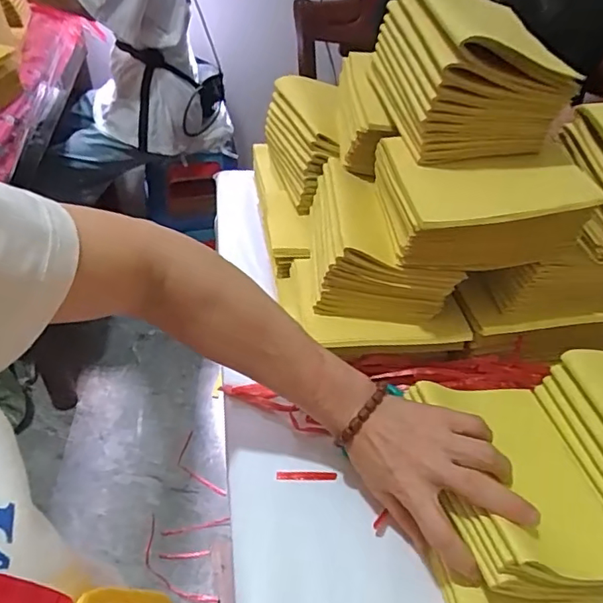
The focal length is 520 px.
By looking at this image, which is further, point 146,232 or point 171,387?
point 171,387

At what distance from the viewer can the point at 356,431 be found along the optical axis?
400 mm

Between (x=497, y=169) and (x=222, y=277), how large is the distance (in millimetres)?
258

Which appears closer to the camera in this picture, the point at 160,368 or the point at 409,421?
the point at 409,421

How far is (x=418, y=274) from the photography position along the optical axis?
1.533ft

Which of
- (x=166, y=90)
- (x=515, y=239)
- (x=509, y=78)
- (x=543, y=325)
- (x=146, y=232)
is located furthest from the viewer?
(x=166, y=90)

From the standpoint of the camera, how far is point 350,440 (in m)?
0.40

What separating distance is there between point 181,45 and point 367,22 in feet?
1.66

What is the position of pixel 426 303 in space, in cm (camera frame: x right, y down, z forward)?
(11.7, 0.2, 49.3)

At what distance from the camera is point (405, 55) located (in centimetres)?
46.0

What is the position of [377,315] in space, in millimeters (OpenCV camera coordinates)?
(73, 14, 507)

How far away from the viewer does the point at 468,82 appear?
395mm

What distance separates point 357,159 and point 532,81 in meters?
0.18

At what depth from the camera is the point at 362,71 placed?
1.826 feet

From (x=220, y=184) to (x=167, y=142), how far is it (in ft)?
2.54

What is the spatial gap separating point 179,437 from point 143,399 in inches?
7.27

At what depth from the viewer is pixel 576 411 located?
431 millimetres

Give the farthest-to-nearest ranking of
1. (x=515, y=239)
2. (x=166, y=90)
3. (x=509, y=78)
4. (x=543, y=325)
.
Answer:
(x=166, y=90) > (x=543, y=325) > (x=515, y=239) > (x=509, y=78)

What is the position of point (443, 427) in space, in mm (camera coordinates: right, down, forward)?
(104, 92, 388)

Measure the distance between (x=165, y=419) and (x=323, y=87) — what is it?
116.8cm

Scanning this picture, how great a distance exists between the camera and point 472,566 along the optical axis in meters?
0.35

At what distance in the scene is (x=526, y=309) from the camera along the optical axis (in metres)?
0.51
